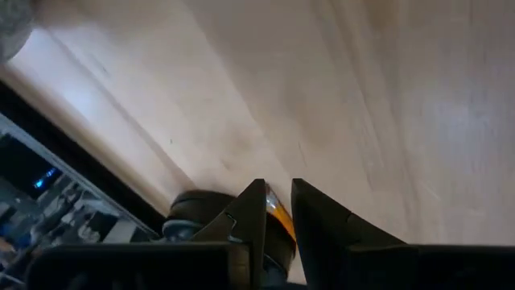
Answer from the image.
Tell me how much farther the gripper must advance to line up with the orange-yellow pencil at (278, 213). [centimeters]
~7 cm

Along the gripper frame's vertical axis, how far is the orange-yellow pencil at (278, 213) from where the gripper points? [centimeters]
down 6 cm

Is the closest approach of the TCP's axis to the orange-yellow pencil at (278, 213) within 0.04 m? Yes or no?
no

